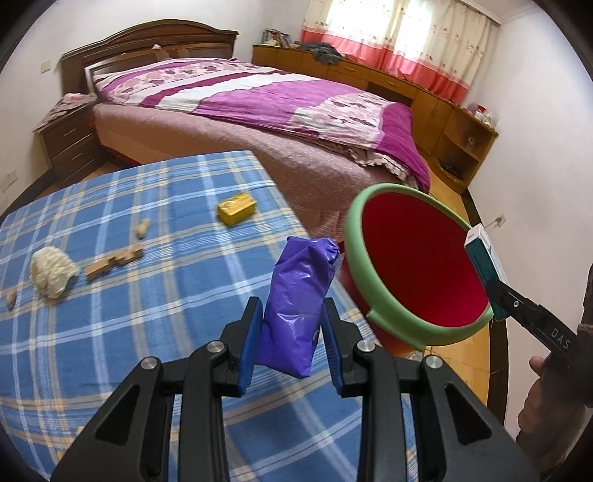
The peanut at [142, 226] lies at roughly 219 mm from the camera.
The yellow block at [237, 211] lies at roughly 249 mm from the camera.
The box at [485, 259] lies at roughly 149 mm from the camera.
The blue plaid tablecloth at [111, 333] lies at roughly 141 mm from the camera.
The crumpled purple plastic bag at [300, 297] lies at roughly 113 mm from the camera.
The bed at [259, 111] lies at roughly 694 mm from the camera.
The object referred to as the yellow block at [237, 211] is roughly 49 mm long.
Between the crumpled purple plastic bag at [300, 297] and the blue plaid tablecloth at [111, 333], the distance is 174 mm.
